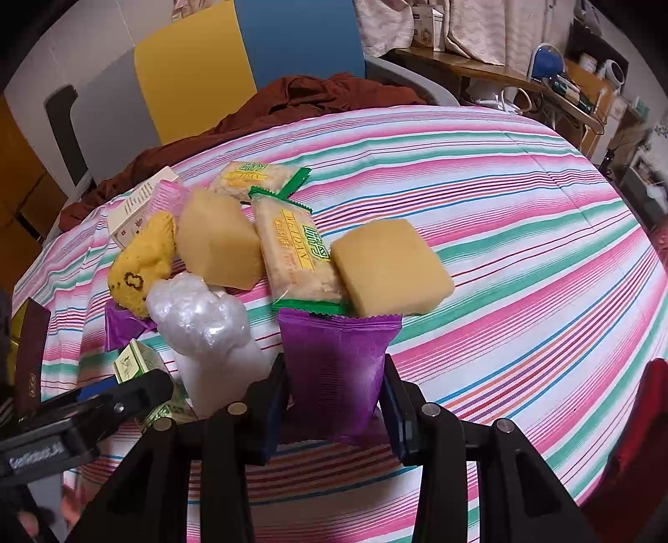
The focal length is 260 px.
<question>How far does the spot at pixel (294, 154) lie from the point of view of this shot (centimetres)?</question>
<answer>Around 27.1 centimetres.</answer>
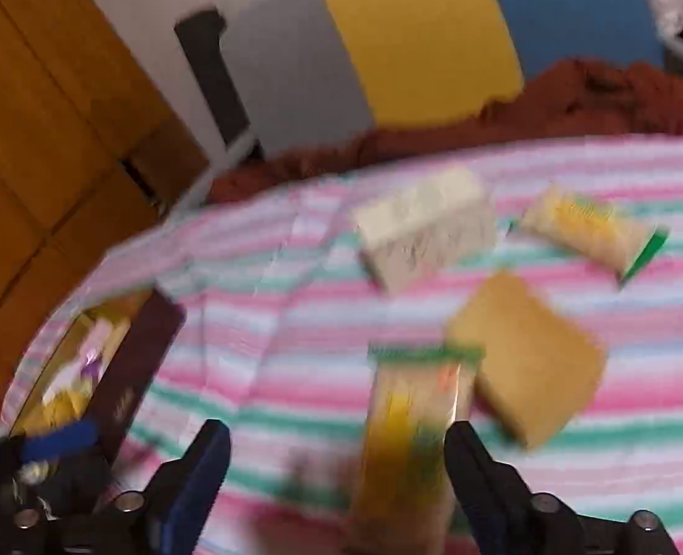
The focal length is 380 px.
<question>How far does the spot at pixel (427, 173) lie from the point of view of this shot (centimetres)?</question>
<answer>Around 37.1 centimetres.</answer>
